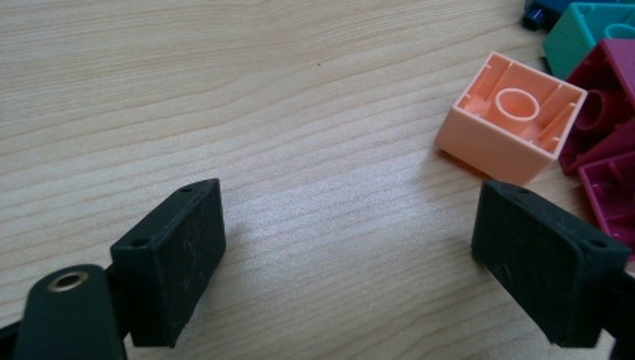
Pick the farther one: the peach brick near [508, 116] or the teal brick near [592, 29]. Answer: the teal brick
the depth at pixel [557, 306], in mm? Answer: 62 mm
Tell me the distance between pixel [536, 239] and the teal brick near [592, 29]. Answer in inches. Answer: 4.4 in
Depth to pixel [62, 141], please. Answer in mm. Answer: 121 mm
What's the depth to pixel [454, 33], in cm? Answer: 15.0 cm
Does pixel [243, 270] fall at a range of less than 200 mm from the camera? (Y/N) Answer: Y
